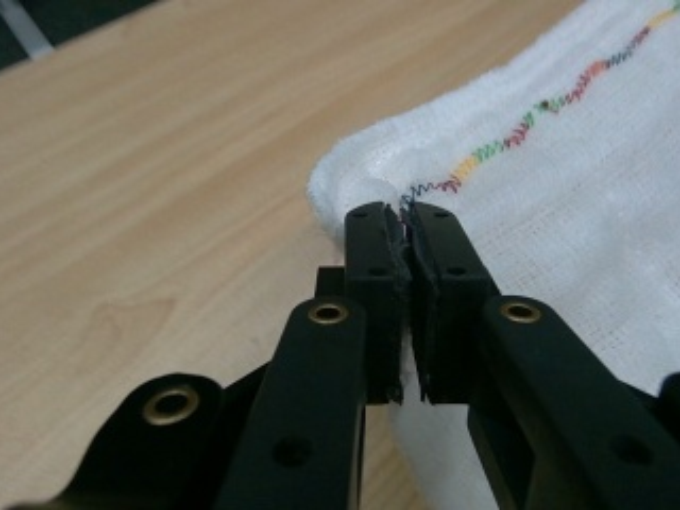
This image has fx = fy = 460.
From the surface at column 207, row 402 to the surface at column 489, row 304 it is 4.6 centimetres.
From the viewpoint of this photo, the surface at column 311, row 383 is 6.0 centimetres away.
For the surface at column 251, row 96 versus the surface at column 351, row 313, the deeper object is the surface at column 251, row 96.
